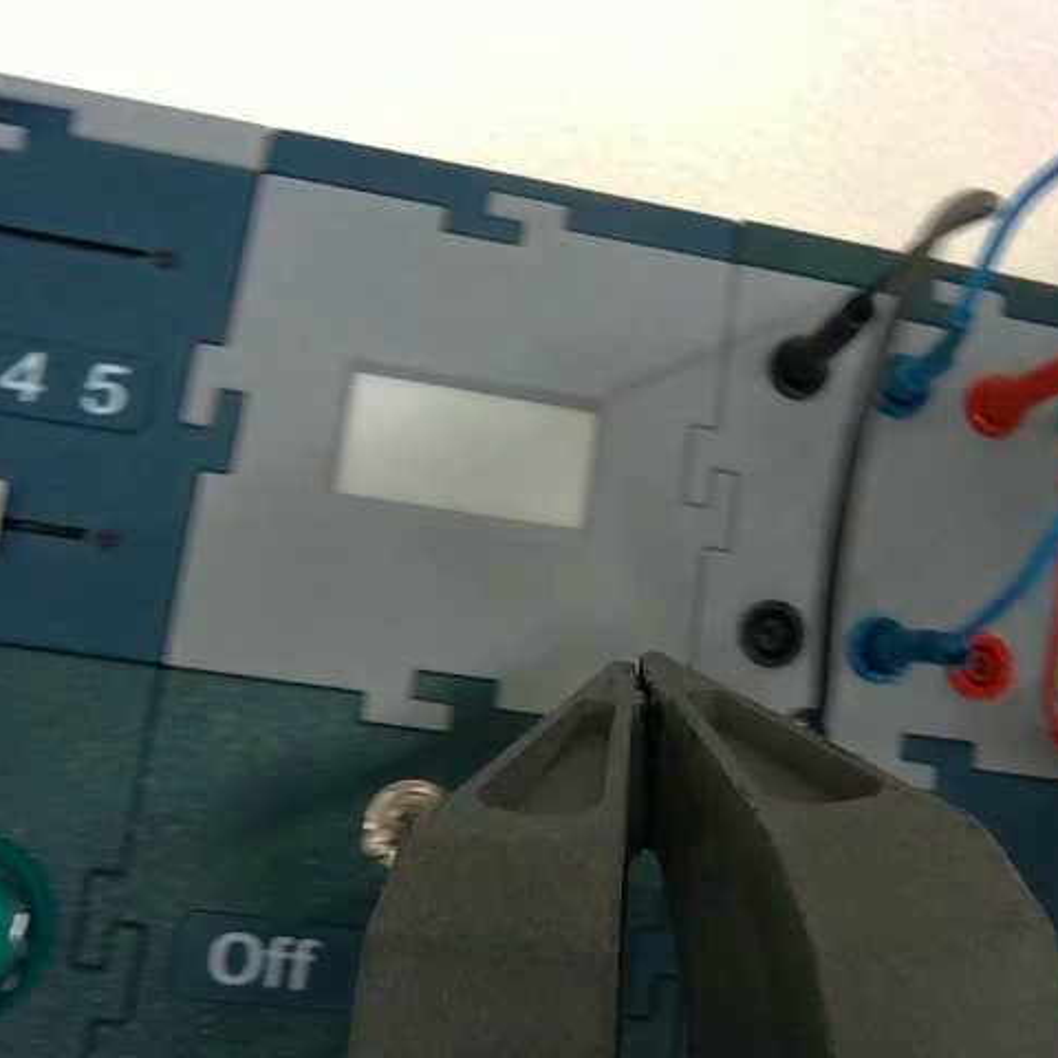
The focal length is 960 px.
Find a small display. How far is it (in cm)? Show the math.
Location: (466, 450)
Opposite edges: (339, 431), (592, 471)
Apparent span = √((592 - 339)² + (471 - 431)²) = 256 px
Actual span ≈ 4.9 cm
Distance = focal length · actual span / apparent span = 960 · 4.9 / 256 = 18.4 cm
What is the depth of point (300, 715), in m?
0.173
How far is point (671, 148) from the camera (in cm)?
28.4
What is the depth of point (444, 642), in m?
0.178
